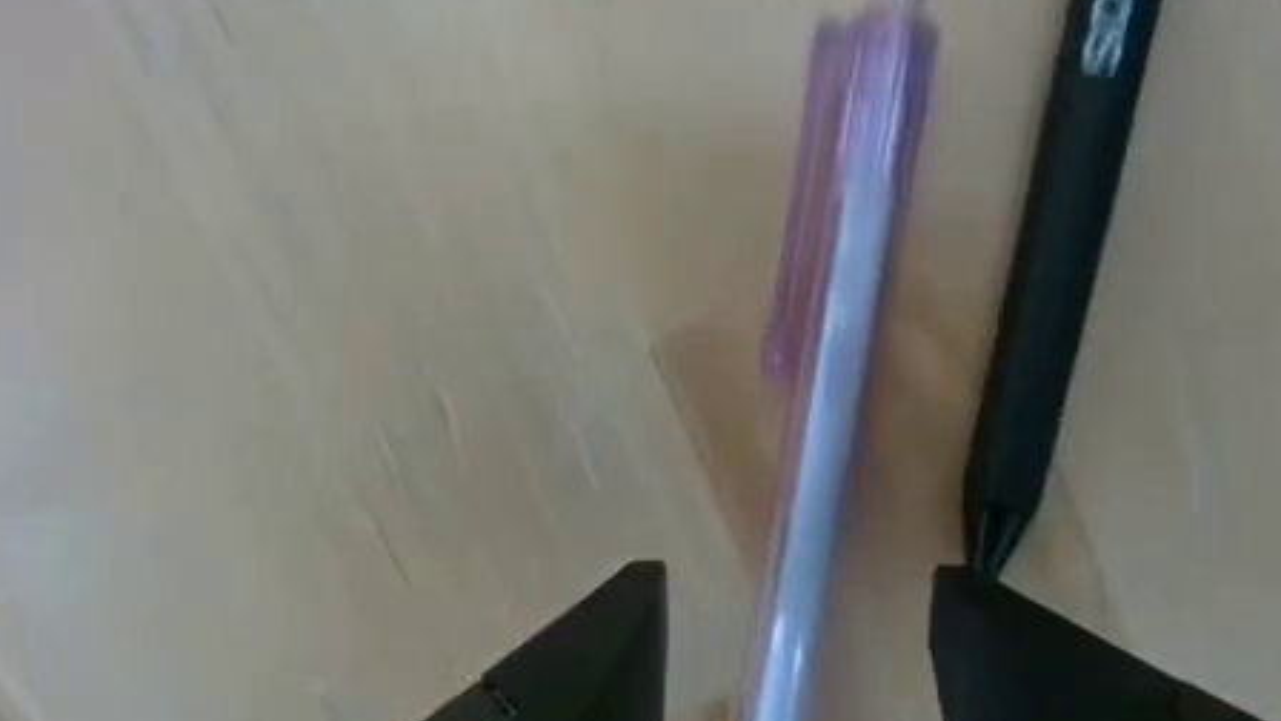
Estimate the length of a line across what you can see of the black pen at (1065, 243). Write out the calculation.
Physical size ≈ 1.0 cm
Endpoints: (1018, 232), (1099, 251)
Apparent size = √((1099 - 1018)² + (251 - 232)²) = 83 px
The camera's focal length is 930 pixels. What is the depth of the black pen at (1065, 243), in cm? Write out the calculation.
Depth = focal length · physical size / apparent size = 930 · 1.0 / 83 = 11.2 cm
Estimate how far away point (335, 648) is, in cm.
13.0
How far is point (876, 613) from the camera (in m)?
0.131
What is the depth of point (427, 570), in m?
0.128
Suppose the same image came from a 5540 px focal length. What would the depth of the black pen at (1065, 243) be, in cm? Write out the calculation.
Depth = focal length · physical size / apparent size = 5540 · 1.0 / 83 = 66.7 cm
